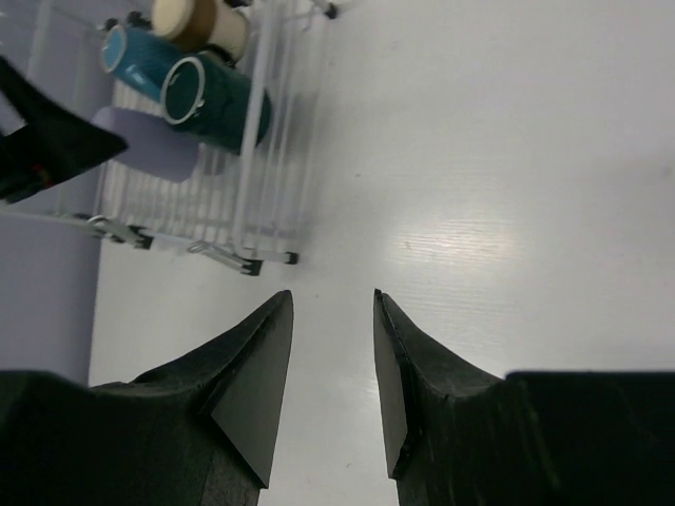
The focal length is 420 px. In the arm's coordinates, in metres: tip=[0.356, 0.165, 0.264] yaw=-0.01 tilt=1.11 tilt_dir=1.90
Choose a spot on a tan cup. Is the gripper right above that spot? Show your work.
Tan cup: at (193, 23)
Where the gripper would land: (509, 304)
Gap right in the picture ~ -0.278 m
Gap up in the picture ~ 0.301 m
Picture right, in the arm's axes = (cos(yaw), sin(yaw)) = (cos(-0.01), sin(-0.01)) = (1.000, -0.010)
Picture up, in the arm's axes = (-sin(yaw), cos(yaw)) = (0.010, 1.000)
Move = gap right * picture right + gap up * picture up = -0.278 * (1.000, -0.010) + 0.301 * (0.010, 1.000) = (-0.275, 0.304) m
Goal = tip + move = (0.356, 0.165) + (-0.275, 0.304) = (0.081, 0.469) m
Distance to move = sqrt((-0.275)**2 + 0.304**2) = 0.410 m
Lined up (within 0.02 m)? 0.410 >= 0.02, so no
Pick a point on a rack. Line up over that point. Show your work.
Rack: at (235, 215)
Where the gripper would land: (509, 304)
Gap right in the picture ~ -0.233 m
Gap up in the picture ~ 0.089 m
Picture right, in the arm's axes = (cos(yaw), sin(yaw)) = (cos(-0.01), sin(-0.01)) = (1.000, -0.010)
Picture up, in the arm's axes = (-sin(yaw), cos(yaw)) = (0.010, 1.000)
Move = gap right * picture right + gap up * picture up = -0.233 * (1.000, -0.010) + 0.089 * (0.010, 1.000) = (-0.232, 0.091) m
Goal = tip + move = (0.356, 0.165) + (-0.232, 0.091) = (0.124, 0.256) m
Distance to move = sqrt((-0.232)**2 + 0.091**2) = 0.249 m
Lined up before the move (within 0.02 m)? 0.249 >= 0.02, so no
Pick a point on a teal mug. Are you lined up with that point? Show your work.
Teal mug: at (205, 94)
Where the gripper would land: (509, 304)
Gap right in the picture ~ -0.235 m
Gap up in the picture ~ 0.202 m
Picture right, in the arm's axes = (cos(yaw), sin(yaw)) = (cos(-0.01), sin(-0.01)) = (1.000, -0.010)
Picture up, in the arm's axes = (-sin(yaw), cos(yaw)) = (0.010, 1.000)
Move = gap right * picture right + gap up * picture up = -0.235 * (1.000, -0.010) + 0.202 * (0.010, 1.000) = (-0.233, 0.204) m
Goal = tip + move = (0.356, 0.165) + (-0.233, 0.204) = (0.123, 0.369) m
Distance to move = sqrt((-0.233)**2 + 0.204**2) = 0.310 m
Lined up (within 0.02 m)? 0.310 >= 0.02, so no
